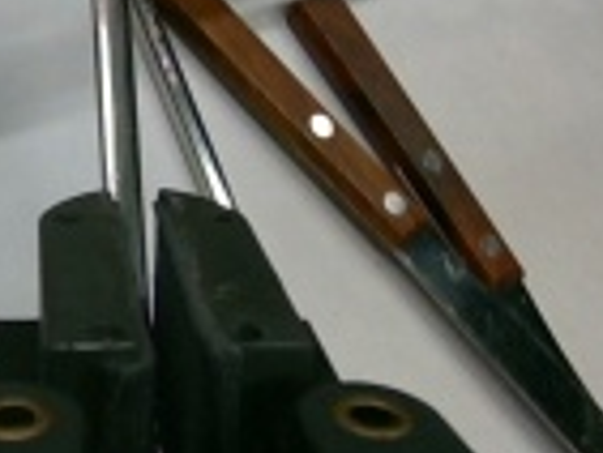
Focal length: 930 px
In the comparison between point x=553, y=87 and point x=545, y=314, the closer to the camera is point x=545, y=314.
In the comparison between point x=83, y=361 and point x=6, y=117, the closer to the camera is point x=83, y=361.
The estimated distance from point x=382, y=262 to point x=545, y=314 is 4.5 cm.
